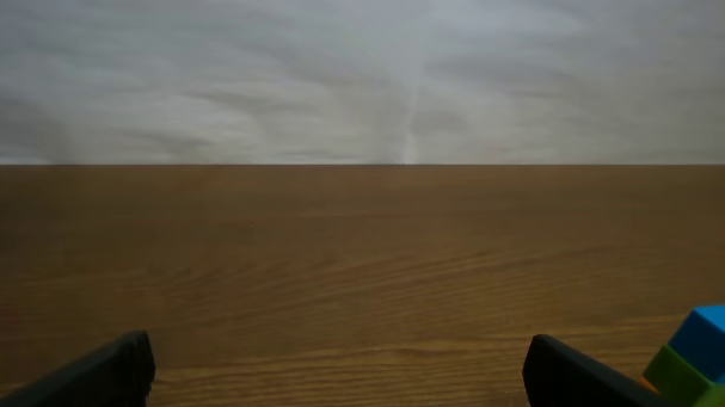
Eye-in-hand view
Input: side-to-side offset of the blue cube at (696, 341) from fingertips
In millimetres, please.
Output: 198 mm right
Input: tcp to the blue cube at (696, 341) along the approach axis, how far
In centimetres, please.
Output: 10.4 cm
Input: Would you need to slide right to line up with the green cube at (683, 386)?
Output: Yes
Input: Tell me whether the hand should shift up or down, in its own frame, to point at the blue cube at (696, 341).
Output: Down
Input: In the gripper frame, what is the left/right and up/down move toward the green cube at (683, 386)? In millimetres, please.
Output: 192 mm right, 109 mm down
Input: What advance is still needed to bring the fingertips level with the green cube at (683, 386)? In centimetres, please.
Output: 9.3 cm
